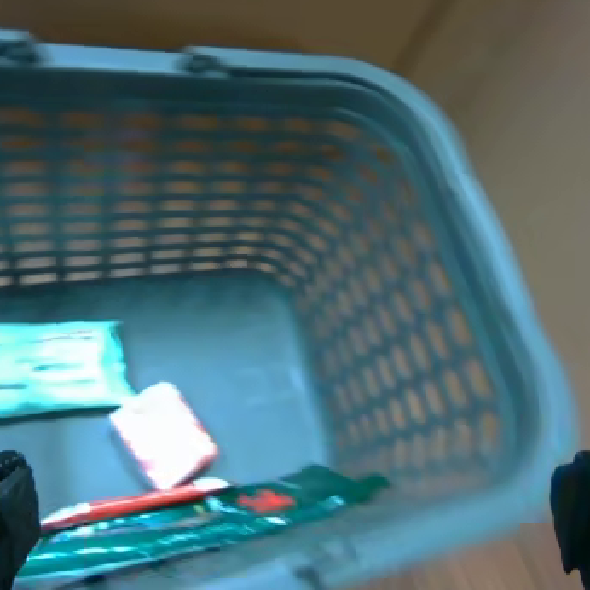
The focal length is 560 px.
left or right of the jaws: the small red-and-white packet at 162,435
Reply in plain English.

To bring the tool in line with the small red-and-white packet at 162,435, nudge it left.

left or right of the jaws: the green packet at 38,370
Reply in plain English.

To bring the tool in line with the green packet at 38,370, nudge it left.

Along the gripper's pointing direction, would the green packet at 38,370 lie beyond a 10 centimeters advance?

yep

